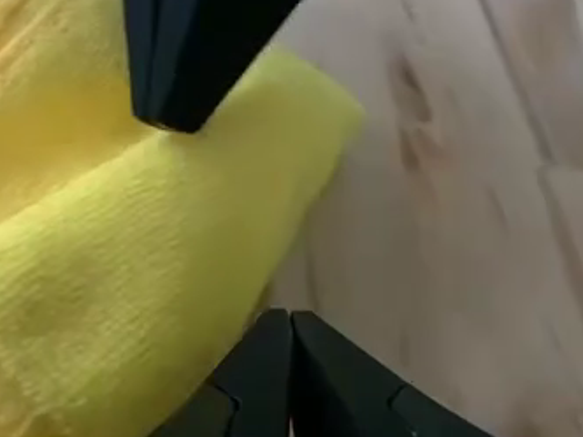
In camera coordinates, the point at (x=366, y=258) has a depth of 0.158m.
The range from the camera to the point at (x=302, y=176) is 0.156m.
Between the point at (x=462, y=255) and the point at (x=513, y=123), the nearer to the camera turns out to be the point at (x=462, y=255).
